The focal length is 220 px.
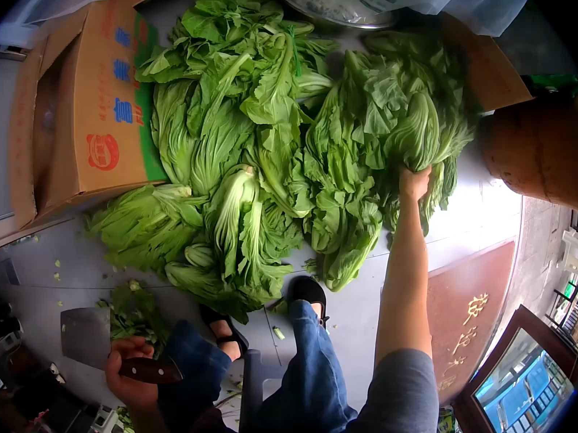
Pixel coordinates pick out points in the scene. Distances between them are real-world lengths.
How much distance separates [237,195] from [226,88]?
0.21 metres

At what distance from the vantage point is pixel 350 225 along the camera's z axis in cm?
46.0

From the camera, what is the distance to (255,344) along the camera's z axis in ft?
2.17

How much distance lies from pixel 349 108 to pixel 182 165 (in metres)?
0.39

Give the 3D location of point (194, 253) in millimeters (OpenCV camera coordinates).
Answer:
(-237, 93, 517)

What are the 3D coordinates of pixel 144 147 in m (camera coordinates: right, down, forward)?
(-0.309, -0.153, 0.390)

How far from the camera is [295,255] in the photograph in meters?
0.58

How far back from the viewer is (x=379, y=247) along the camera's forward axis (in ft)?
1.91

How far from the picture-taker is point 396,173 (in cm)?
49.5

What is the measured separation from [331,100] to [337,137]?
9.2 centimetres

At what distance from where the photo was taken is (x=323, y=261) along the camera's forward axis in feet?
1.90

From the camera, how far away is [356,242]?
17.67 inches

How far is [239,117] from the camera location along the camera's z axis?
433mm

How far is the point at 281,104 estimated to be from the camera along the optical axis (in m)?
0.40

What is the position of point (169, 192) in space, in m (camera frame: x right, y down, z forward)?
(-0.257, -0.054, 0.429)
